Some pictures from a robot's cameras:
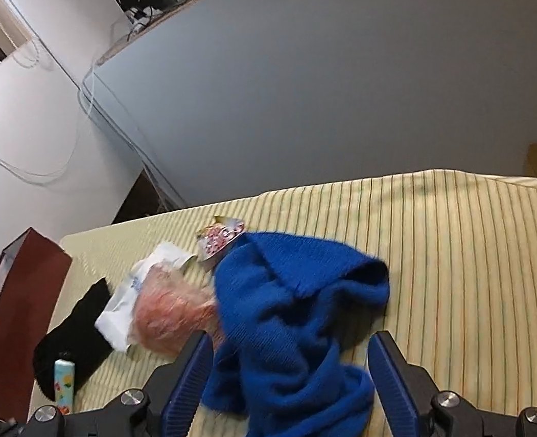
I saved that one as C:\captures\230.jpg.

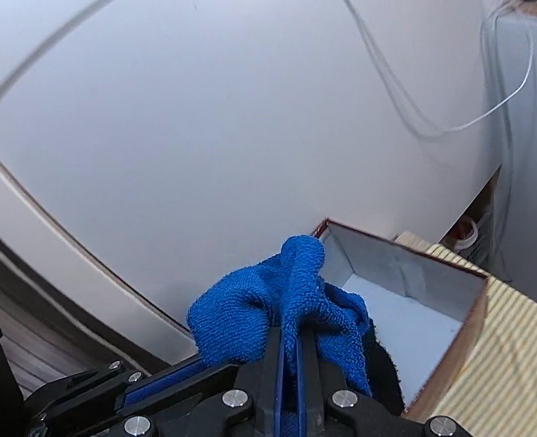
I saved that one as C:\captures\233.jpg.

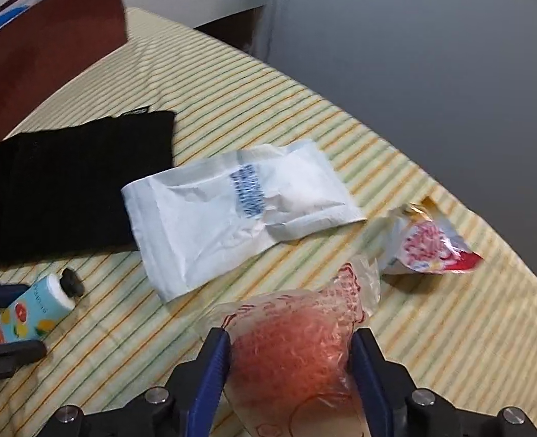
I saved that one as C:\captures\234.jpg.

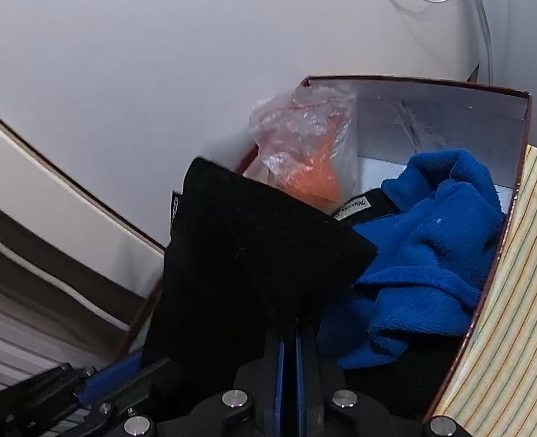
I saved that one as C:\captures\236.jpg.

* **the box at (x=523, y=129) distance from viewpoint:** 14 cm
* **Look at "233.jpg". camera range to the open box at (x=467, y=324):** 18 cm
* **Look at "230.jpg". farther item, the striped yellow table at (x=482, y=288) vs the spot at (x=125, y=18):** the spot at (x=125, y=18)
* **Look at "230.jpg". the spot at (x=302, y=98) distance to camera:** 57 cm
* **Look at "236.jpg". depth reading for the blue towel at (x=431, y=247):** 14 cm
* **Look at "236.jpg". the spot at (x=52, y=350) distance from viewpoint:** 30 cm
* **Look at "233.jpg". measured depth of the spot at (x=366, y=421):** 6 cm
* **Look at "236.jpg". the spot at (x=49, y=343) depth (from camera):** 29 cm
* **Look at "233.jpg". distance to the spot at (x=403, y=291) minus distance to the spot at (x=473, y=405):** 12 cm
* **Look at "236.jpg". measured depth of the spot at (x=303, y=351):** 10 cm
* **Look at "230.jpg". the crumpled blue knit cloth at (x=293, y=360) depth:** 16 cm
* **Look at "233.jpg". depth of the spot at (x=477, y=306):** 18 cm
